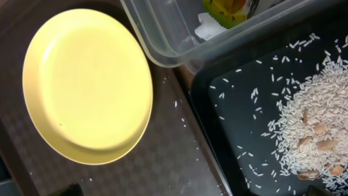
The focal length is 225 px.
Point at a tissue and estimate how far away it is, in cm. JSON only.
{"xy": [209, 26], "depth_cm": 19.9}
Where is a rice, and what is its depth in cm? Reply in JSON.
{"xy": [330, 130], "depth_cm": 22.0}
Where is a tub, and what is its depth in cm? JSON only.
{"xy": [145, 33], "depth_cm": 15.5}
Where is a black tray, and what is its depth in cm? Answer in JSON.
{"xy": [221, 116], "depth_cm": 24.8}
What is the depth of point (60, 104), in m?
0.301
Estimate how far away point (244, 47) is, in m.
0.228
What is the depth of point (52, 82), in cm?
29.9
